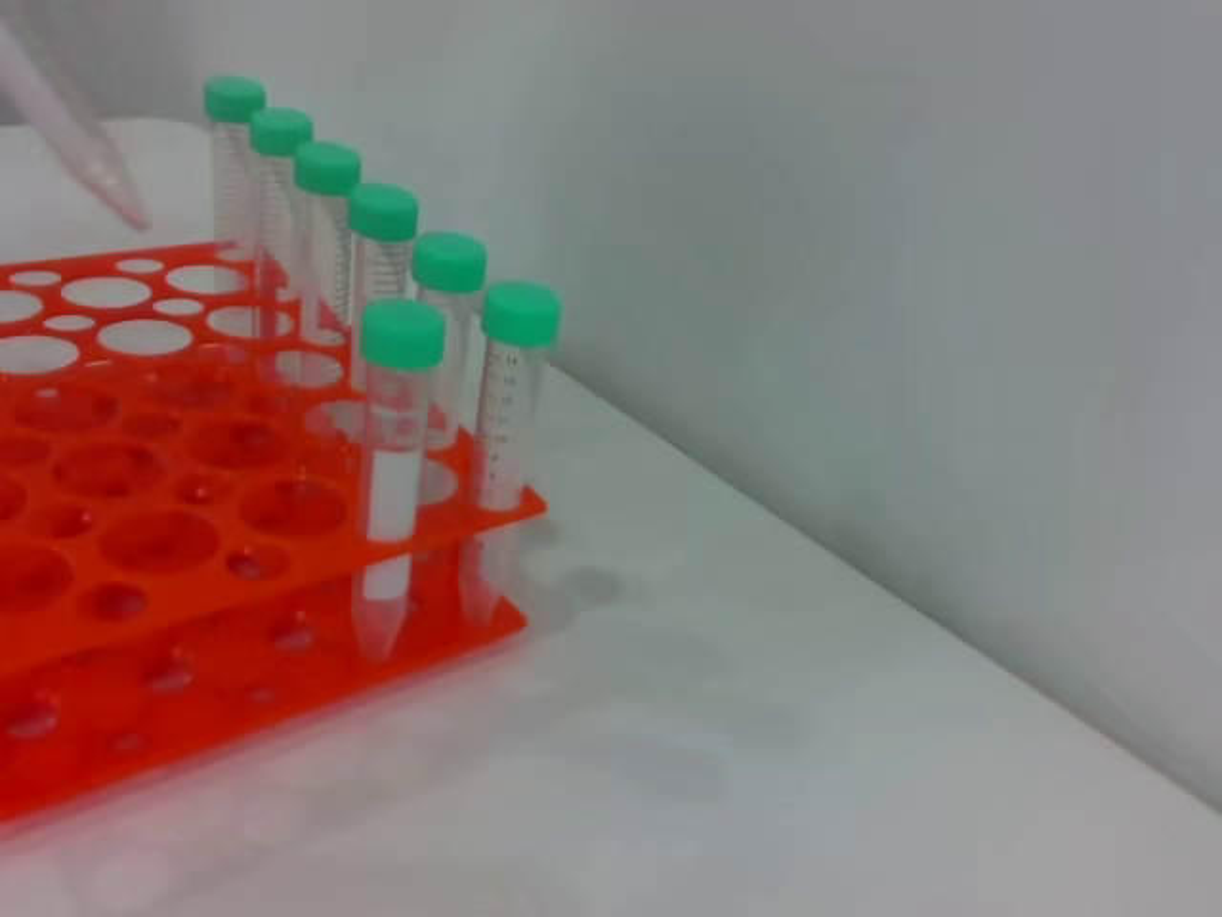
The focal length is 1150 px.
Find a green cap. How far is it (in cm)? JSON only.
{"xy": [447, 262], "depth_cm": 32.5}
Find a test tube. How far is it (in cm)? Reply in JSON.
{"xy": [401, 329], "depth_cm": 28.4}
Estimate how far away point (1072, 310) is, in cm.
36.3
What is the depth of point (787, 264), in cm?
43.7
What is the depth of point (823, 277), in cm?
42.7
